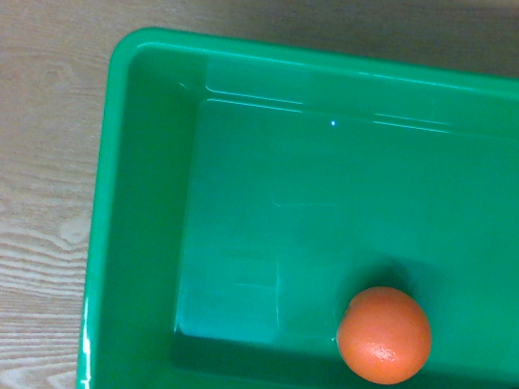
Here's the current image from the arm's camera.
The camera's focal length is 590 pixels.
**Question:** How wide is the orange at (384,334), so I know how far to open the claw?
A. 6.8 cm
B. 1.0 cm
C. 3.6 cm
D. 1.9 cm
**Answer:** A

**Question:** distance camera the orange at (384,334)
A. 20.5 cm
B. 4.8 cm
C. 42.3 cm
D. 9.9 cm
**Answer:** C

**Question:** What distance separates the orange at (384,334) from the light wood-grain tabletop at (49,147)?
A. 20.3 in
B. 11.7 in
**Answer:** B

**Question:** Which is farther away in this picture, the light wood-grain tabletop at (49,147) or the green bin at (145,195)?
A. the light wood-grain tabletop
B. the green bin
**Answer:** A

